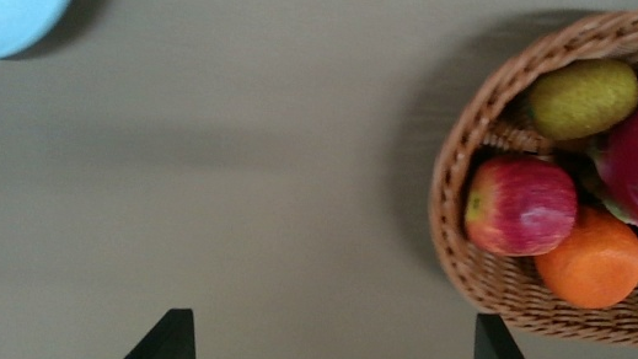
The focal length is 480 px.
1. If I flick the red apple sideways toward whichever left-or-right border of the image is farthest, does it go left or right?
left
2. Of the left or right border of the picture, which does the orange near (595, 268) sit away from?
left
